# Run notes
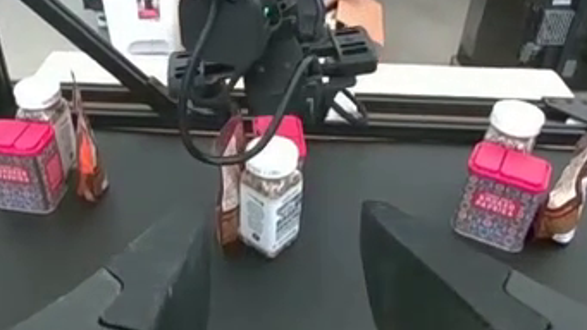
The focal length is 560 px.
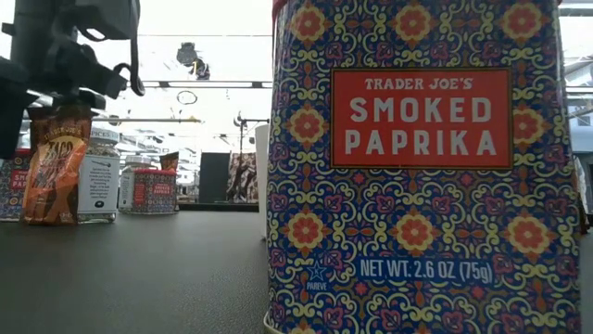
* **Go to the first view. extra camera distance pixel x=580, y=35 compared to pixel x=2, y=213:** 176cm
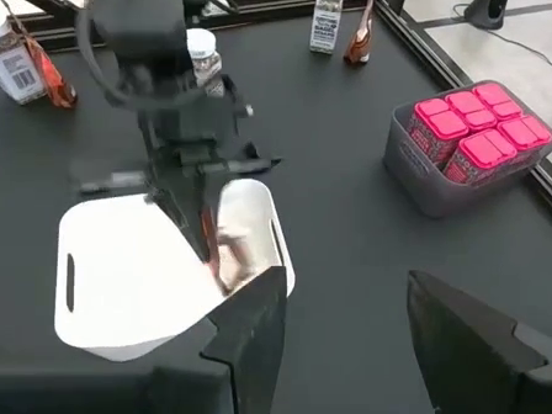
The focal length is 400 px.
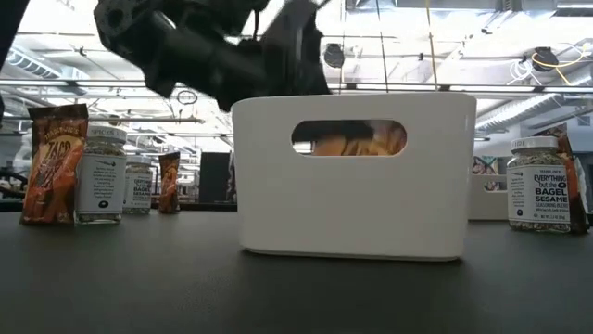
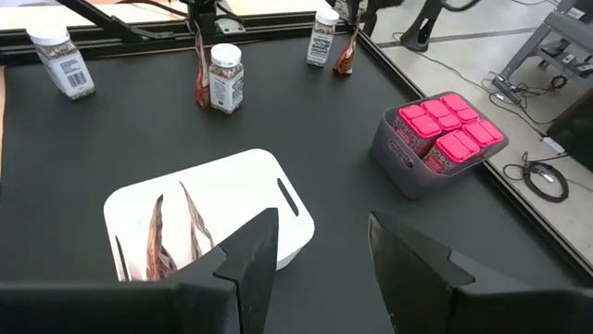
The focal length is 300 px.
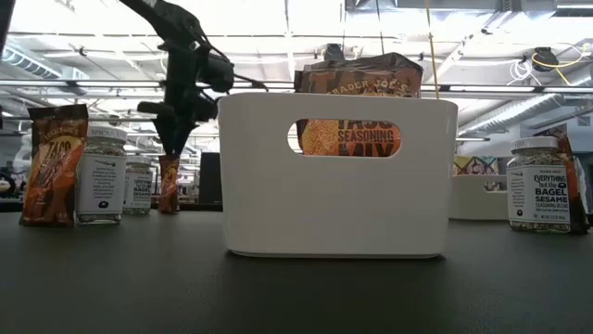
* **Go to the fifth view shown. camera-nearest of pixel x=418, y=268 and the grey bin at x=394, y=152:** pixel x=418, y=268
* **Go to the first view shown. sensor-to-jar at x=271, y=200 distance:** 46cm
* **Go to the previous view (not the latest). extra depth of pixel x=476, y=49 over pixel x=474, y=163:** 228cm
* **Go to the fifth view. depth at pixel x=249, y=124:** 52cm
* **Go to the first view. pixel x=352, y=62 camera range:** 47cm
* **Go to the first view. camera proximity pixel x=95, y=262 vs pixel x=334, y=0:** pixel x=95, y=262
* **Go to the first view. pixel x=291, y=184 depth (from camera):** 47cm
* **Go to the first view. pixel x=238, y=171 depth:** 47cm
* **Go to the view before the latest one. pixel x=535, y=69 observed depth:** 270cm
